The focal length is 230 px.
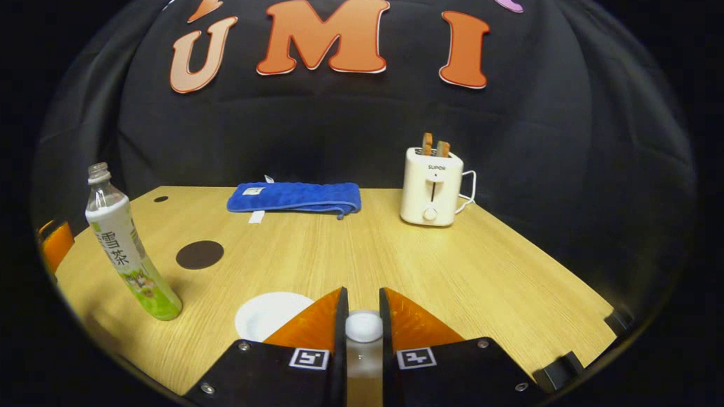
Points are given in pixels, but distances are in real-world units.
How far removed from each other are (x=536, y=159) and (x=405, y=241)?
577mm

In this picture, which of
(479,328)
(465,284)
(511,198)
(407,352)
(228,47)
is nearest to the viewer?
(407,352)

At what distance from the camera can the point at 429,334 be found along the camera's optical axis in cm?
8.9

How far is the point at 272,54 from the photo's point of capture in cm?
48.5

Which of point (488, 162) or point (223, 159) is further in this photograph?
point (488, 162)

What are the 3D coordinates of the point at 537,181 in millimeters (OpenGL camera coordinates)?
(595, 73, -580)

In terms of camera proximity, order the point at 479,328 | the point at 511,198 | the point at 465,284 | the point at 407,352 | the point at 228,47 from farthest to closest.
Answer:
the point at 511,198 > the point at 228,47 > the point at 465,284 > the point at 479,328 > the point at 407,352

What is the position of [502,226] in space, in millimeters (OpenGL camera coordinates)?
(350, -70, -479)

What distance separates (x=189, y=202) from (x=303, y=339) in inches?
26.64

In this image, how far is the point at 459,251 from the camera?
0.39m

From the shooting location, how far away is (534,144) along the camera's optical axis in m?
0.57

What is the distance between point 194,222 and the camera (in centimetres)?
42.3

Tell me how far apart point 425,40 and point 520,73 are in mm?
389

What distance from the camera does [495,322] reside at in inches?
8.01

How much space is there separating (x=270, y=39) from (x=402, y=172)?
2.173ft

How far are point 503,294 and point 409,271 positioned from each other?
0.16 meters

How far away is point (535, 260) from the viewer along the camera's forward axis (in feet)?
1.05

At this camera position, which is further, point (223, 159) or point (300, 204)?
point (223, 159)

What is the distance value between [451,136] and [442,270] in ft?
1.73

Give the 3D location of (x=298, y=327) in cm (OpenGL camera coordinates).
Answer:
(-3.2, -7.3, -9.5)

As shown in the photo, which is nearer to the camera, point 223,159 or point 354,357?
point 354,357

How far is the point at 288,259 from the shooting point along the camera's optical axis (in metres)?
0.35

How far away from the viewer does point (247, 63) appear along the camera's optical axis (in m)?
0.49
